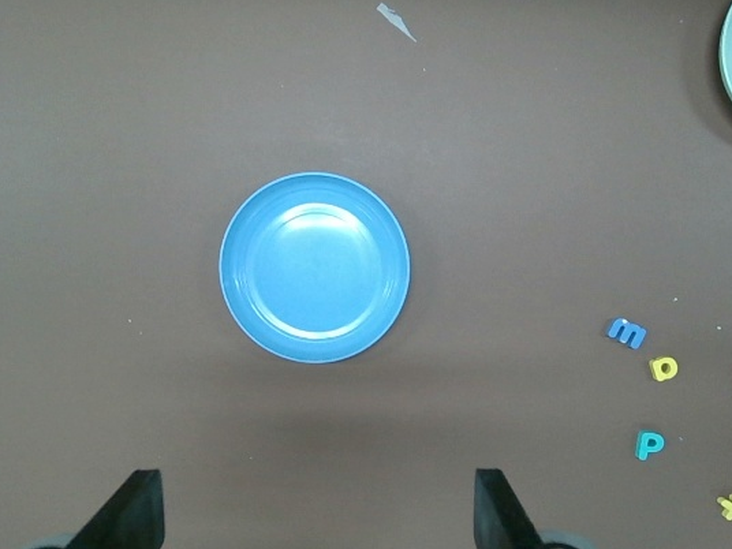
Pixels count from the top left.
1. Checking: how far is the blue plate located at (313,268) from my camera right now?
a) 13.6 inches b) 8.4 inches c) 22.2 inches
c) 22.2 inches
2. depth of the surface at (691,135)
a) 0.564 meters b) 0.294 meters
a) 0.564 meters
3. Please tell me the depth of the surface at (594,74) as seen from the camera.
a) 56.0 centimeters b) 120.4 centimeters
a) 56.0 centimeters
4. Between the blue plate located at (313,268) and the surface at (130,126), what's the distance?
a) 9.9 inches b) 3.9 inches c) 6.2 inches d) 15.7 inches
a) 9.9 inches
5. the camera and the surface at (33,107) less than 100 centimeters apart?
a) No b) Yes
b) Yes
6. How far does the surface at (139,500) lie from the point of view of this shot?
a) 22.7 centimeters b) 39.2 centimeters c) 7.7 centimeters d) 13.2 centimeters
d) 13.2 centimeters
